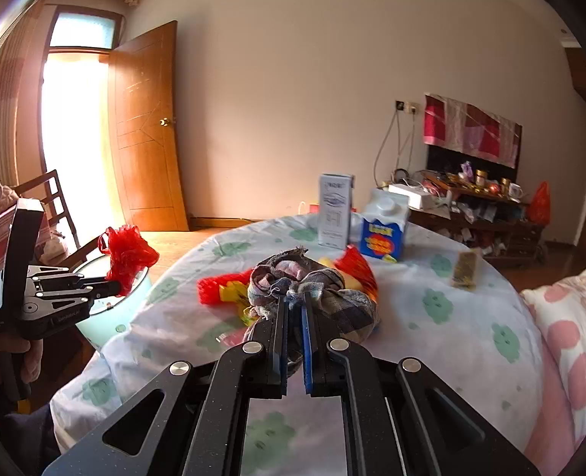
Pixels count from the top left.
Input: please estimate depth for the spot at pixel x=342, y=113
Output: approx. 1477 mm
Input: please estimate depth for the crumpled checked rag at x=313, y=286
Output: approx. 131 mm
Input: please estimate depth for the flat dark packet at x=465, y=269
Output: approx. 305 mm
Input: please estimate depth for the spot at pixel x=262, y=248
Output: approx. 414 mm
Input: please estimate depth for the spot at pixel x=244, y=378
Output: approx. 63 mm
